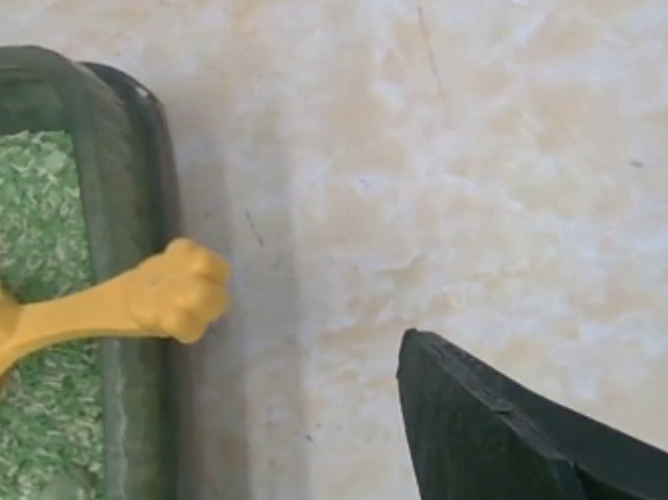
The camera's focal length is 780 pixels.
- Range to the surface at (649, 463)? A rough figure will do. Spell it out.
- ninety millimetres
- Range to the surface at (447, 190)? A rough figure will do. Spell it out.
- four hundred thirty-five millimetres
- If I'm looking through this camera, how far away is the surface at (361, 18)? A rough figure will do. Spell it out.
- four hundred eighty millimetres
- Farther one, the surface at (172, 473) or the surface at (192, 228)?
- the surface at (192, 228)
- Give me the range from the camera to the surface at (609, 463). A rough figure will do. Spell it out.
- eighty-nine millimetres
